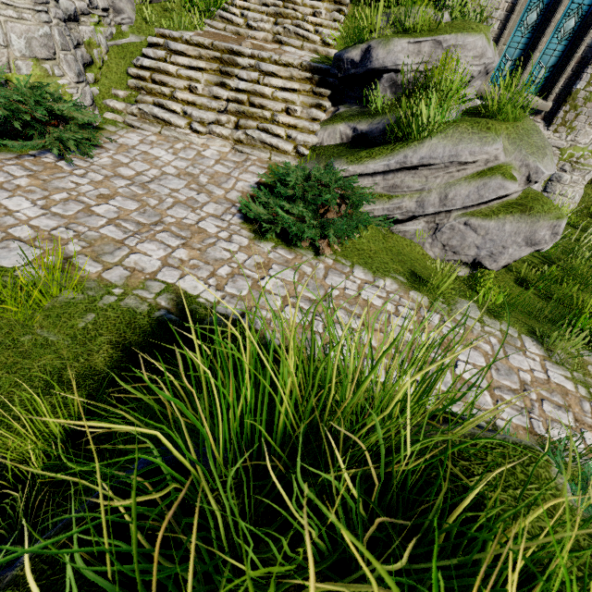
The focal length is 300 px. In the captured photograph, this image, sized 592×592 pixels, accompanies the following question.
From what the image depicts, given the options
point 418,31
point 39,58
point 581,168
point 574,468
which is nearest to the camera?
point 574,468

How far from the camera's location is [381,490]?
1.13m

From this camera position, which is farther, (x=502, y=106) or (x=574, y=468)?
(x=502, y=106)

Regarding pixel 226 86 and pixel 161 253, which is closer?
pixel 161 253

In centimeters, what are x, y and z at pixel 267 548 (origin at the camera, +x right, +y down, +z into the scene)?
(-10, 86, 101)

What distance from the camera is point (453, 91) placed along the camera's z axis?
542cm

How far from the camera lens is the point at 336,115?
6.90m

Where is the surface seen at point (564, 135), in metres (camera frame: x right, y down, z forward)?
(8.55, -5.11, 9.42)

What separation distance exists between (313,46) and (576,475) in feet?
34.7

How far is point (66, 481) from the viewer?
1.94 meters

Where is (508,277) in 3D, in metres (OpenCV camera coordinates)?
(4.73, -0.42, 6.59)

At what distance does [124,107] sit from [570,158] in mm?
13104

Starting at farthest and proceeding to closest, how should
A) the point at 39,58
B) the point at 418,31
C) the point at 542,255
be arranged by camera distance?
1. the point at 542,255
2. the point at 418,31
3. the point at 39,58

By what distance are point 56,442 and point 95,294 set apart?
163 cm

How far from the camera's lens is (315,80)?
7.23 meters

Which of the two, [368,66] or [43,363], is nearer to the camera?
[43,363]

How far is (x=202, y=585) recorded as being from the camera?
2.91ft

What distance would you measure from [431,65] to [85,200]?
6.93 meters

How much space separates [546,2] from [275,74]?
26.4 ft

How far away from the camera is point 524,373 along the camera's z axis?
400 cm

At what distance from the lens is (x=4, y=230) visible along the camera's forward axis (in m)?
3.65

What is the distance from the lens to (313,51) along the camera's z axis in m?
8.39

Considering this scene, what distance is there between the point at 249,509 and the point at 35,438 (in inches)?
75.7
